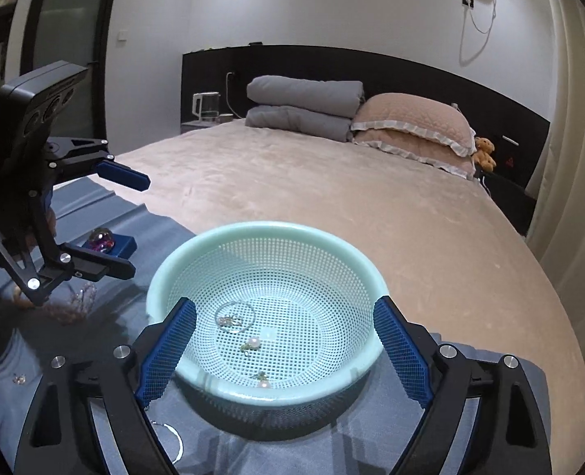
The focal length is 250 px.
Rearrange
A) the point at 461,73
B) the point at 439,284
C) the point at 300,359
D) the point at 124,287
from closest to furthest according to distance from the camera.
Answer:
1. the point at 300,359
2. the point at 124,287
3. the point at 439,284
4. the point at 461,73

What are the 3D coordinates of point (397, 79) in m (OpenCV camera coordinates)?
(0.644, -0.938, 1.202)

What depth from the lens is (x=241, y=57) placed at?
1.501 meters

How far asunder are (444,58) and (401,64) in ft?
1.006

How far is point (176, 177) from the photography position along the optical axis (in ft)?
1.839

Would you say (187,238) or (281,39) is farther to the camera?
(281,39)

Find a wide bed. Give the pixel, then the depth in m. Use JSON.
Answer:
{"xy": [323, 206], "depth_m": 0.497}

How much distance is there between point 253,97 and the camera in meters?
1.228

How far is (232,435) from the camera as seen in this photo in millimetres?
151

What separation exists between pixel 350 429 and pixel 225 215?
14.45 inches

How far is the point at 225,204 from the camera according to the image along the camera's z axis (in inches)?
18.03

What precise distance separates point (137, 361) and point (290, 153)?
81.8 cm

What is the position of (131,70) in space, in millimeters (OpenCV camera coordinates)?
(-1185, -1252, 1283)

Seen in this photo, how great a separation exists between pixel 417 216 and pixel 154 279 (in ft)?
1.707

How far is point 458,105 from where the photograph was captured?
1.107 meters

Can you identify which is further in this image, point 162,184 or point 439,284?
point 162,184

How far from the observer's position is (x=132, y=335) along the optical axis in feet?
0.686

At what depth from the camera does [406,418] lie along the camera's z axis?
165 mm
